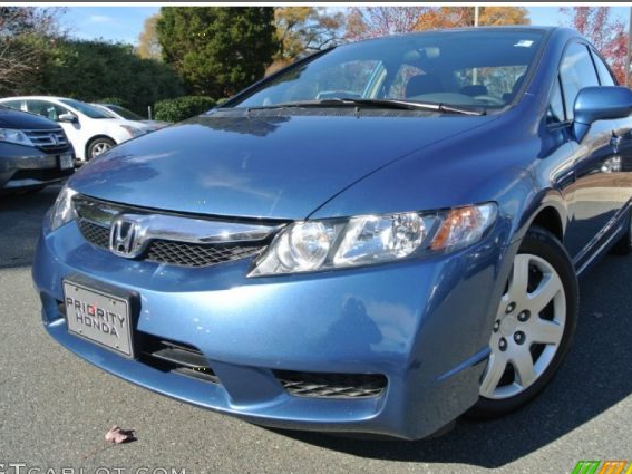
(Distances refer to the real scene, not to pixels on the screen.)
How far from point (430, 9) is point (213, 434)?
841 inches

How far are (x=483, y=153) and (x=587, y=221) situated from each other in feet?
3.79

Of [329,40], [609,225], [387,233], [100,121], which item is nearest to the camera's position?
[387,233]

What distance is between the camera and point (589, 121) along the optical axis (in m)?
2.55

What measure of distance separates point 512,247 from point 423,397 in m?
0.55

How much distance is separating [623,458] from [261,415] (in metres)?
1.21

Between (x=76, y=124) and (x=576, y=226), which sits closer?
(x=576, y=226)

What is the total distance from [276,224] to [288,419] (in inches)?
21.7

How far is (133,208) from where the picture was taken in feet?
6.26

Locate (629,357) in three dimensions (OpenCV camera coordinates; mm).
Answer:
(1433, 551, 2641)

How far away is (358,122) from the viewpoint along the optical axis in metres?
2.22

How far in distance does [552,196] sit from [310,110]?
3.44 feet

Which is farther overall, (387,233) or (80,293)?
(80,293)

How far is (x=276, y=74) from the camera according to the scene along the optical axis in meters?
3.35

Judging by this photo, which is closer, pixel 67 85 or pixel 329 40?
pixel 67 85

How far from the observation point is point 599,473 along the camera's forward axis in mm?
1841

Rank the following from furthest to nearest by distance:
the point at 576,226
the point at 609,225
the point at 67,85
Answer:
the point at 67,85, the point at 609,225, the point at 576,226

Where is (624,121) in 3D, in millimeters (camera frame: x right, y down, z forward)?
(1860, -698, 3497)

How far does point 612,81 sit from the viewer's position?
3.89 m

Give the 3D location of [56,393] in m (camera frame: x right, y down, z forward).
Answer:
(-1.03, 0.62, 2.33)

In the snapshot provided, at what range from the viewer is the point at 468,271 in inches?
63.9

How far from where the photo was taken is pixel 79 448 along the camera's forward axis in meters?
1.97

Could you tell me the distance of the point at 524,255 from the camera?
6.45 ft
